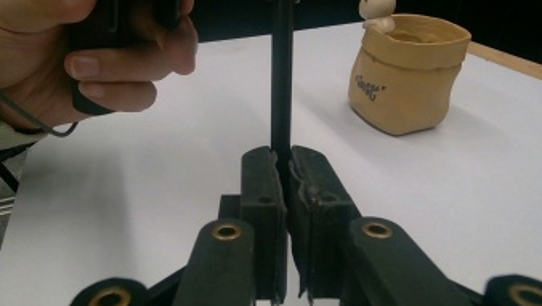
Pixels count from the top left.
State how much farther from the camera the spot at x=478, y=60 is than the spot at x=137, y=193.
21.2 cm

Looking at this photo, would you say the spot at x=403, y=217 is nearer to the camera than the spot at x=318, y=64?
yes

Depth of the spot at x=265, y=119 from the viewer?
30.9 cm

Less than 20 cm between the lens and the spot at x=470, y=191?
no

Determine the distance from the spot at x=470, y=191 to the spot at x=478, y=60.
27.3 cm

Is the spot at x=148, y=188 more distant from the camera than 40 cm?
no

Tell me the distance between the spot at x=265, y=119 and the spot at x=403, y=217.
14.4 cm

